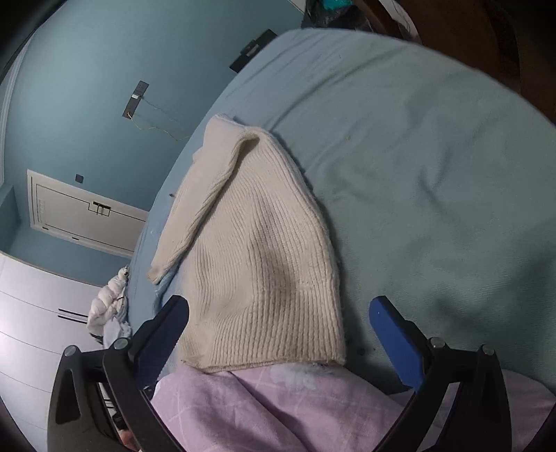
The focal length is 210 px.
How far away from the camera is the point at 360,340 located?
5.30 inches

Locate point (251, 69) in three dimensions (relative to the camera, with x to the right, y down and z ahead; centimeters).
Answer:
(-8.9, -50.6, 49.5)

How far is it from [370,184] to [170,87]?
1664 mm

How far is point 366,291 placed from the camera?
14.4 cm

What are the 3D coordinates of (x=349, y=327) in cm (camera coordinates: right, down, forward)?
(5.1, 6.7, 14.5)

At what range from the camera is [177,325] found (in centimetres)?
8.6

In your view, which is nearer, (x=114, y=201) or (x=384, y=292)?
(x=384, y=292)

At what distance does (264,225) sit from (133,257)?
45.37 inches

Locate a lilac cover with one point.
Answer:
(278, 410)

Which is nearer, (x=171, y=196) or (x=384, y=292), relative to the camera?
(x=384, y=292)

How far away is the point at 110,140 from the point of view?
1212 mm

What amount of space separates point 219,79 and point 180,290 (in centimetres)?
151.4

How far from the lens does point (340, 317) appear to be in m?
0.142

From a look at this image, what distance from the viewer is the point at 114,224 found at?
1854mm

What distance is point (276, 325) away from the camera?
150 mm

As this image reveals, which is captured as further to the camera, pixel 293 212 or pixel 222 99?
pixel 222 99

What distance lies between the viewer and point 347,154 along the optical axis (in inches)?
7.40

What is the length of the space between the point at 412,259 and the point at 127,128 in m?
1.922
